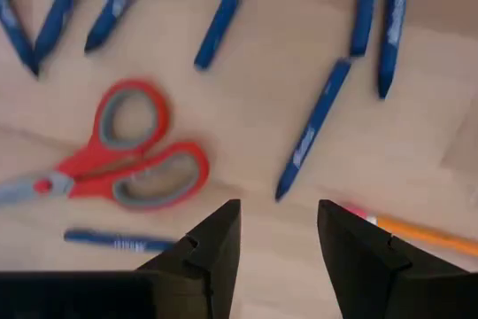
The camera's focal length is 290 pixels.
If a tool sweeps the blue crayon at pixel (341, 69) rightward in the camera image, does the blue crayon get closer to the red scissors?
no
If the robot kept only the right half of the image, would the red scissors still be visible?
no
